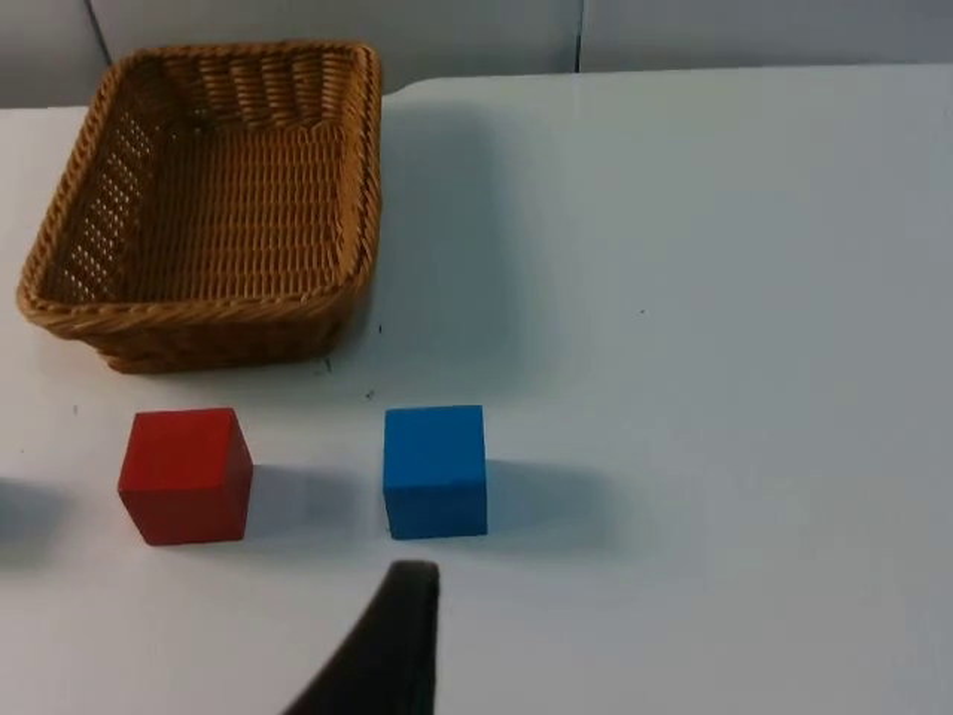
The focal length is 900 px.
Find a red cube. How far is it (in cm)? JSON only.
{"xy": [186, 477], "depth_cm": 43.7}
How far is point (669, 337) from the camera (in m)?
0.559
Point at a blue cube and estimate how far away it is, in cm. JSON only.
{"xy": [434, 471], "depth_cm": 43.6}
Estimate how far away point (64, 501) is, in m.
0.490
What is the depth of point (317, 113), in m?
0.705
